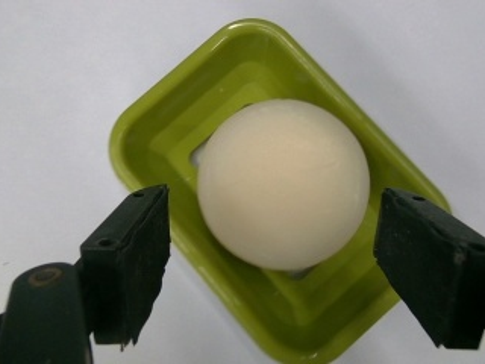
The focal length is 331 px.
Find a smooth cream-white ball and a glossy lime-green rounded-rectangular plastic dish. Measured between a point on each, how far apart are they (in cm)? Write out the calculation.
Smooth cream-white ball: at (284, 184), depth ≈ 12.2 cm
Glossy lime-green rounded-rectangular plastic dish: at (147, 121), depth ≈ 14.2 cm
Difference in the image plane ≈ 6.2 cm
Depth difference = 14.2 − 12.2 = 2.0 cm
Total distance = √(difference in the image plane² + depth difference²) = √(6.2² + 2.0²) = 6.5 cm
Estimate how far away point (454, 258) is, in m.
0.067
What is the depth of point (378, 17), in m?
0.171
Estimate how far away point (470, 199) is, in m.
0.161
